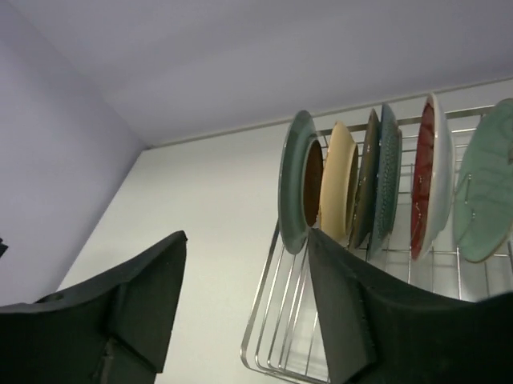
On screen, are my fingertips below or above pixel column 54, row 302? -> above
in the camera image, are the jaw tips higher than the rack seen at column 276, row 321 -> yes
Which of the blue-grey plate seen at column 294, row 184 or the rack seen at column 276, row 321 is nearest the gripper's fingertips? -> blue-grey plate
